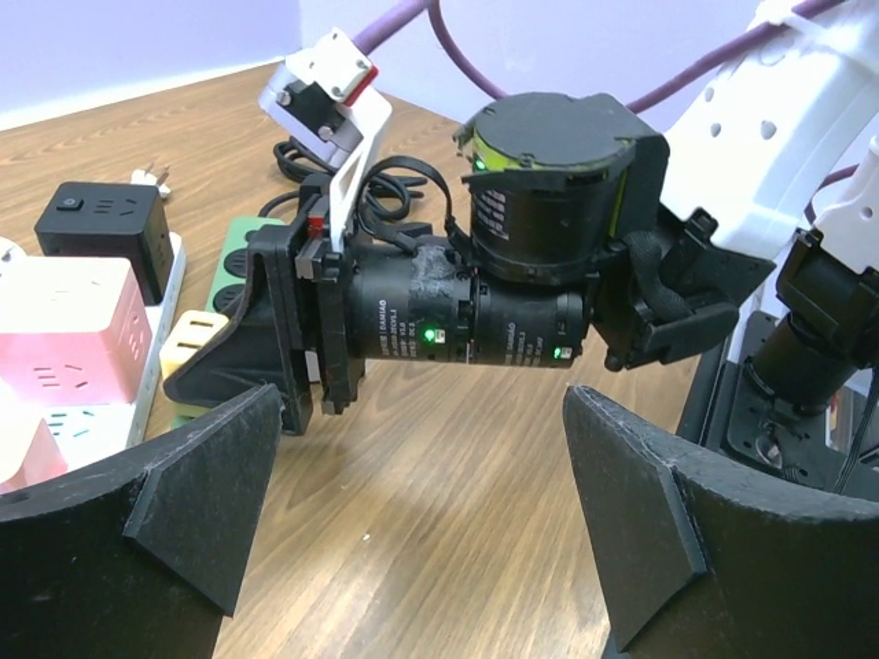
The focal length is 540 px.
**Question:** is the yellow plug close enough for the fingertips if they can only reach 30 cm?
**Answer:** Yes

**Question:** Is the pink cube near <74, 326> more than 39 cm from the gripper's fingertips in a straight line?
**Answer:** No

